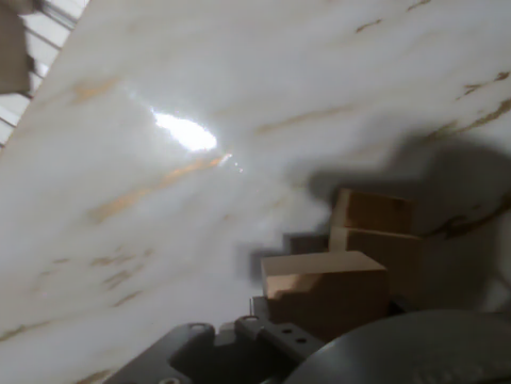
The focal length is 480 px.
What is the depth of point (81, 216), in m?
0.40
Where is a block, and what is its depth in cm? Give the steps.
Pixel: (327, 292)
Endpoints: (267, 301), (387, 292)
Span in the image = sqrt((387 - 267)^2 + (301 - 292)^2) = 120 px
Physical span ≈ 4.5 cm
Distance = focal length * physical span / span in the image = 480 * 4.5 / 120 = 18.0 cm
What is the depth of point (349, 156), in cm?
39.9
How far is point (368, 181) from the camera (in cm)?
40.1
